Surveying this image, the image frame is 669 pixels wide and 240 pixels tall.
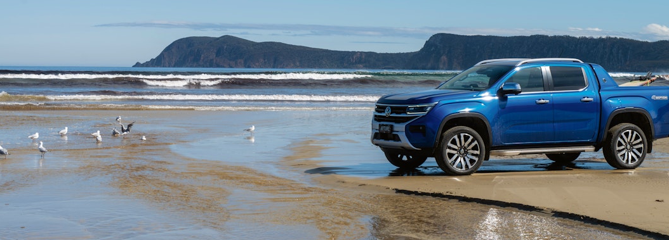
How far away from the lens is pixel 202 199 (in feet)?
27.5

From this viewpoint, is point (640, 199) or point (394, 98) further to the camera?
point (394, 98)

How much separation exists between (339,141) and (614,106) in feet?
19.6

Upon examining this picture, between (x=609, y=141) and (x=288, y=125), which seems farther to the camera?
(x=288, y=125)

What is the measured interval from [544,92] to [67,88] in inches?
1618

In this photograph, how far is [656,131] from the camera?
1144 cm

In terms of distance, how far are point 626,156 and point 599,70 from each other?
4.32 feet

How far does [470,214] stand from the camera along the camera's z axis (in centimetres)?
755

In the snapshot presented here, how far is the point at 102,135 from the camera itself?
1680 cm

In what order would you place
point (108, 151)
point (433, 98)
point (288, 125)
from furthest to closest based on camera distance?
1. point (288, 125)
2. point (108, 151)
3. point (433, 98)

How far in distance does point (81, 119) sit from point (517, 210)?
55.7 feet

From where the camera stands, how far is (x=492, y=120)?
10539 millimetres

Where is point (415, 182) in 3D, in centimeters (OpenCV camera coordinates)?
(104, 80, 982)

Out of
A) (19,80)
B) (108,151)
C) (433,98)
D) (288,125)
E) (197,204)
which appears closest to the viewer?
(197,204)

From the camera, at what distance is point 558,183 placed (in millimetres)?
9412

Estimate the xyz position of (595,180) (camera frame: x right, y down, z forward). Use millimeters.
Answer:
(3349, 775, 9857)

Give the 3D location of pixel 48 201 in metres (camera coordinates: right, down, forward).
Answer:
(-3.03, 0.87, 8.12)

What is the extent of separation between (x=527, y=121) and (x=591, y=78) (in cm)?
129

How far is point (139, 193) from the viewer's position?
8.76 m

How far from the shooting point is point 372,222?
7144 millimetres

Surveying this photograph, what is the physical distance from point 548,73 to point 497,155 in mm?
2643

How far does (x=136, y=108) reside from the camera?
2844 centimetres

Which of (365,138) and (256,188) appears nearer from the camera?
(256,188)
